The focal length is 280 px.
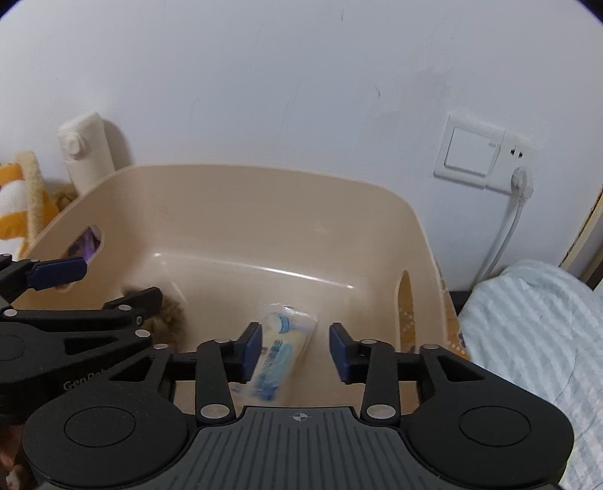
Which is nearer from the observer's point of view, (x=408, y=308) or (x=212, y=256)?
(x=408, y=308)

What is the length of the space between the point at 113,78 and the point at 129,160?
0.121 m

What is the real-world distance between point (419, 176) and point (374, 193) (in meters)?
0.150

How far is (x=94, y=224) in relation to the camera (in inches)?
8.91

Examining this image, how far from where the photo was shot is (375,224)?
0.778 ft

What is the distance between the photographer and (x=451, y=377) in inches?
3.00

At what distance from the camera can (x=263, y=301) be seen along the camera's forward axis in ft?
0.905

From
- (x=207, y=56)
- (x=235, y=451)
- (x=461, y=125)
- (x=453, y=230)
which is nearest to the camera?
(x=235, y=451)

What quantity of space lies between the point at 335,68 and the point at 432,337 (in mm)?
271

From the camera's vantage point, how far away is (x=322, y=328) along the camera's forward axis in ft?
0.833

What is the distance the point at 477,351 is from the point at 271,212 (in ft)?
0.849

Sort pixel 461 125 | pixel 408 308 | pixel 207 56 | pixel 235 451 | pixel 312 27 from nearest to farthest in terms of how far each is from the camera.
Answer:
pixel 235 451, pixel 408 308, pixel 312 27, pixel 207 56, pixel 461 125

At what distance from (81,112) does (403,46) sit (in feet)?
1.355

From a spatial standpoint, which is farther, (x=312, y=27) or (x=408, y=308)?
(x=312, y=27)

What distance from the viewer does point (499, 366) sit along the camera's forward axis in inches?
8.86

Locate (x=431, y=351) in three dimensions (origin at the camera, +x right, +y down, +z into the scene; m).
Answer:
(0.045, 0.029, 0.085)

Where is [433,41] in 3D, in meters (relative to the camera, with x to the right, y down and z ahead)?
(0.143, -0.239, 0.205)

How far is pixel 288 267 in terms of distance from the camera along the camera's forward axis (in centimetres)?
29.7

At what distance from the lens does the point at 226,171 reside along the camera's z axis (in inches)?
9.44

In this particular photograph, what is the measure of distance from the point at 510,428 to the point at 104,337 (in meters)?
0.136

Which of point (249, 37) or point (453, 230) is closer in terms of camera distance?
point (249, 37)

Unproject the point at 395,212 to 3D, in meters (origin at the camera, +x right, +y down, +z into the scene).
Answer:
(0.076, -0.042, 0.213)

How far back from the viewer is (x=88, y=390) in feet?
0.176
